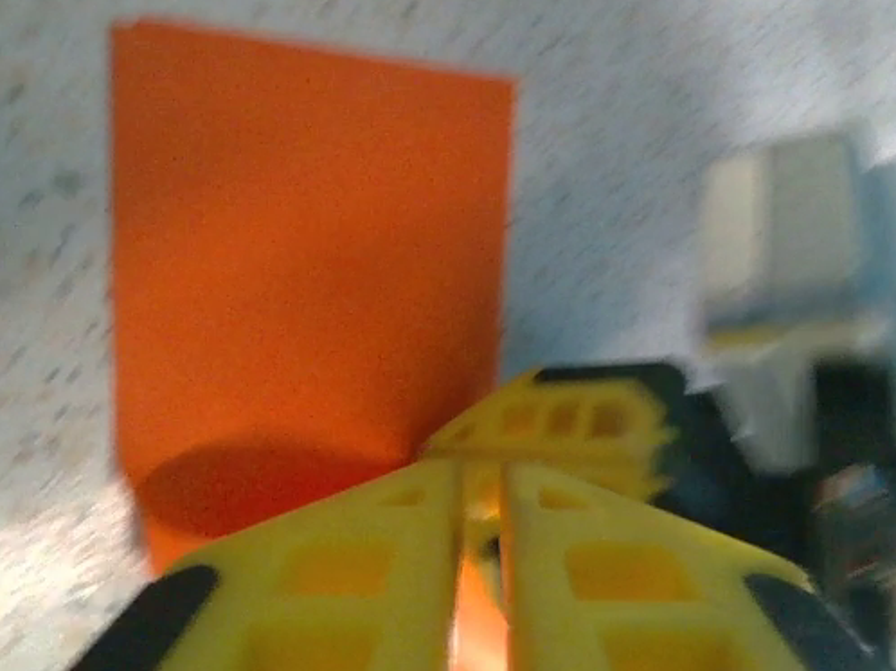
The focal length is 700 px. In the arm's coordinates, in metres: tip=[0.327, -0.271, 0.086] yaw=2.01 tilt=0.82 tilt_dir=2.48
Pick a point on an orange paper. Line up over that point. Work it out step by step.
Orange paper: pixel (292, 243)
Spot straight below the gripper: (241, 372)
Gap right in the picture ≈ 0.012 m
Gap up in the picture ≈ 0.026 m
Picture right, in the arm's axes = (cos(yaw), sin(yaw)) = (cos(2.01), sin(2.01)) = (-0.425, 0.905)
Picture up, in the arm's axes = (-sin(yaw), cos(yaw)) = (-0.905, -0.425)
Move = gap right × picture right + gap up × picture up = 0.012 × (-0.425, 0.905) + 0.026 × (-0.905, -0.425) = (-0.029, 0.000) m
New position = tip + move = (0.327, -0.271) + (-0.029, 0.000) = (0.298, -0.271) m
Distance to move = √((-0.029)² + 0.000²) = 0.029 m
Lined up already (within 0.02 m)? 0.029 ≥ 0.02, so no
